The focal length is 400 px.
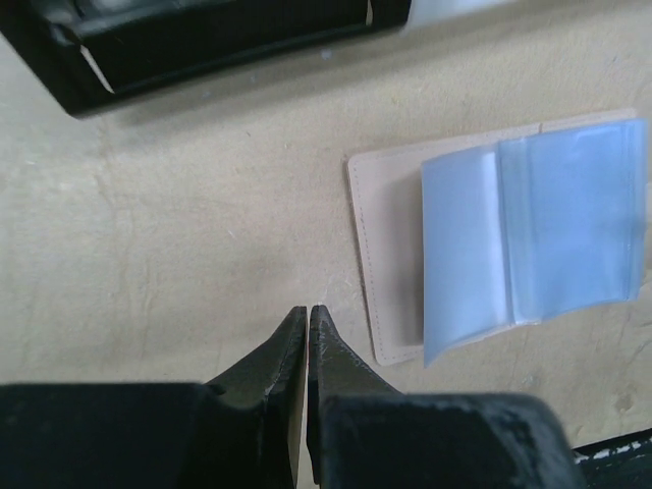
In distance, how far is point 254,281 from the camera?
0.583 ft

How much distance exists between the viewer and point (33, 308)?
0.158 metres

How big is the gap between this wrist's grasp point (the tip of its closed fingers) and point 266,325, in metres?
0.042

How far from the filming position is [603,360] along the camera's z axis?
0.774 ft

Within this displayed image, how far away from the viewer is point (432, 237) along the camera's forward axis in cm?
19.2

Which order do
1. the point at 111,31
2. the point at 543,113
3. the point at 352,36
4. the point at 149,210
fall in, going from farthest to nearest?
the point at 543,113, the point at 149,210, the point at 352,36, the point at 111,31

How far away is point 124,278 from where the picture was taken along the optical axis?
0.540 feet

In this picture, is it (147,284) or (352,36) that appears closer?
(352,36)

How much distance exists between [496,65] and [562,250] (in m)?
0.103

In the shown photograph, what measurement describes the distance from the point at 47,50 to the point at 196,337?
0.386 feet

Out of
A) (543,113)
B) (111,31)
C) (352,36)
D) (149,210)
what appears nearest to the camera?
(111,31)

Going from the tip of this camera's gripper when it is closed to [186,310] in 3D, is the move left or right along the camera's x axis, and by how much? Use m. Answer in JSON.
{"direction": "left", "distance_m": 0.055}

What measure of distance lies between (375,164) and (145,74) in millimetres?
99

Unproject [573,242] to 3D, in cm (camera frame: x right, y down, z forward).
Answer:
(13.2, -0.3, 21.5)

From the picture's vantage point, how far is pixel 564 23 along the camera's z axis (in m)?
0.192

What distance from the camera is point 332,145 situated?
0.175m

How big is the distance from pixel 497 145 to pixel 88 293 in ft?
0.642

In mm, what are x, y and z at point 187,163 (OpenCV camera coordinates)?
(-59, -35, 162)

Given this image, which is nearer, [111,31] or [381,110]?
[111,31]

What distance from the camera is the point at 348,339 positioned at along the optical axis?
0.194 metres

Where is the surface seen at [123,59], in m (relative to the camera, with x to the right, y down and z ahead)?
(-0.062, -0.057, 0.118)

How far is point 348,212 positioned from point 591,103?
0.141m

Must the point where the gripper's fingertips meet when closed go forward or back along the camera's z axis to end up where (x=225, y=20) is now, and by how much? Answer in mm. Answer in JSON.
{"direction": "back", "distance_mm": 26}

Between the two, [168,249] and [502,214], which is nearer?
[168,249]

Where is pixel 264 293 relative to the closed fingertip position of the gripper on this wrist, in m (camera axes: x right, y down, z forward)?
(-0.022, -0.004, 0.032)

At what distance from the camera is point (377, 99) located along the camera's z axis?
17.6 cm

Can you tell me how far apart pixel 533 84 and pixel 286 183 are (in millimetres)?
132
